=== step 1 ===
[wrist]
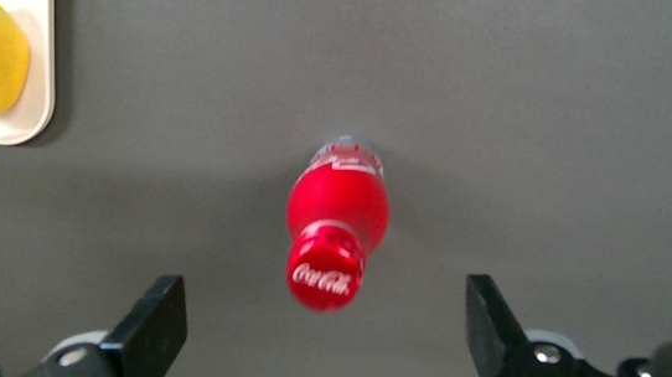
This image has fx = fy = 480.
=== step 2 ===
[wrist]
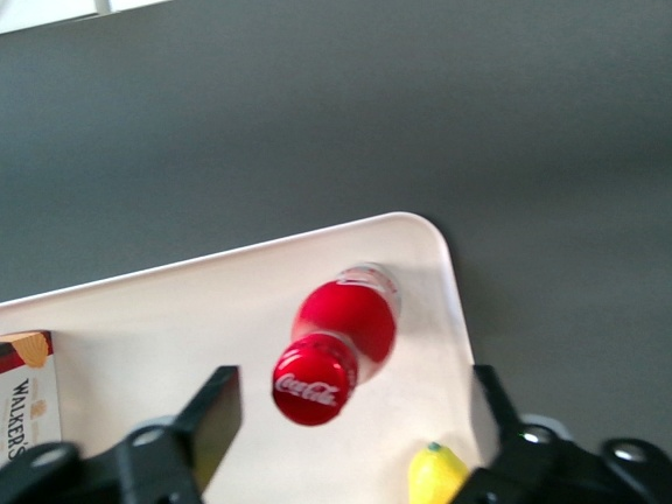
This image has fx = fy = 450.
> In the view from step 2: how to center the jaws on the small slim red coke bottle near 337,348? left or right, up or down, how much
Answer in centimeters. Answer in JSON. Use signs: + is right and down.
{"right_cm": -0.5, "down_cm": -1.0}
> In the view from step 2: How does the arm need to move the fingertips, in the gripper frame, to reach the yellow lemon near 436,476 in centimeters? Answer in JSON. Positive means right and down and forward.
{"right_cm": 4.6, "down_cm": 12.5, "forward_cm": 11.8}
